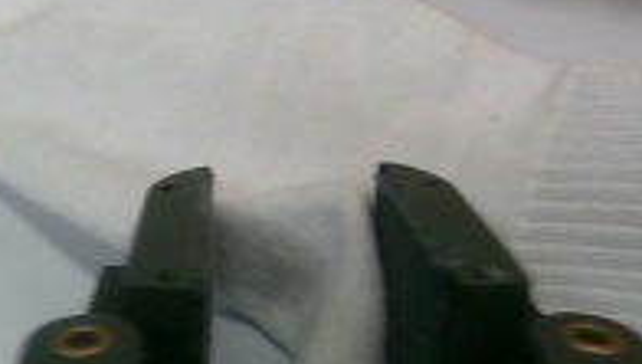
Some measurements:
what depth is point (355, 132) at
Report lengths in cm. Approximately 11.6 centimeters
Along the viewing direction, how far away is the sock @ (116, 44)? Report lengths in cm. Approximately 13.7 centimeters
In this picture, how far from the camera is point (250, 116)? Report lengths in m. Approximately 0.120 meters
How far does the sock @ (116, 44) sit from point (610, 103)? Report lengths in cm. Approximately 9.1 centimeters
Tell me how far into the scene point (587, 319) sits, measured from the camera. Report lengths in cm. Approximately 7.3 centimeters
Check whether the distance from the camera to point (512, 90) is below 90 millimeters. Nope
